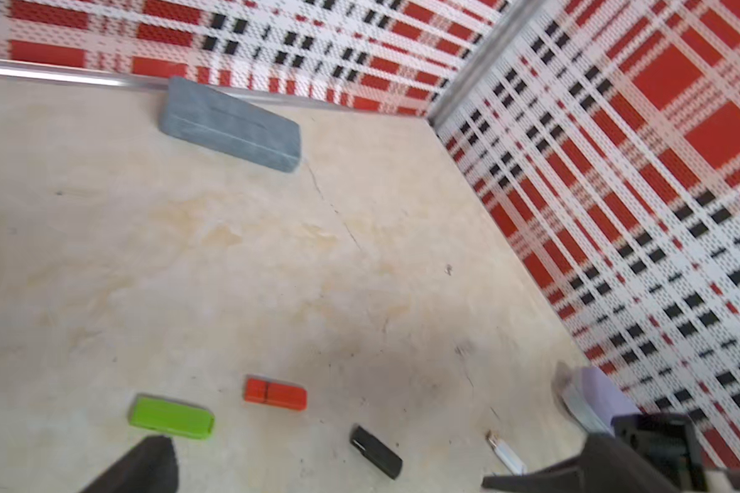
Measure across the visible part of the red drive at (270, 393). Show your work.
Physical size ≈ 5.7 cm
Edges: (243, 388), (307, 400)
Apparent size = √((307 − 243)² + (400 − 388)²) = 65 px
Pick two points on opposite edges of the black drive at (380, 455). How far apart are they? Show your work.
Physical size ≈ 5.8 cm
Edges: (351, 431), (400, 472)
Apparent size = √((400 − 351)² + (472 − 431)²) = 64 px
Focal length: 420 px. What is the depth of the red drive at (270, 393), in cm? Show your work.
Distance from the camera = focal length × physical size / apparent size = 420 × 5.7 / 65 = 36.8 cm
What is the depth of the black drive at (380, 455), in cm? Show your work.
Distance from the camera = focal length × physical size / apparent size = 420 × 5.8 / 64 = 38.1 cm
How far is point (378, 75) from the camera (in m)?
0.762
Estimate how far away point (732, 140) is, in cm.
61.4
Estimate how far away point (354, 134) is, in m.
0.691
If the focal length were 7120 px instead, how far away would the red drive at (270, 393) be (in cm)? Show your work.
Distance from the camera = focal length × physical size / apparent size = 7120 × 5.7 / 65 = 624.4 cm
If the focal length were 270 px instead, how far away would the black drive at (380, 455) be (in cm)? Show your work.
Distance from the camera = focal length × physical size / apparent size = 270 × 5.8 / 64 = 24.5 cm
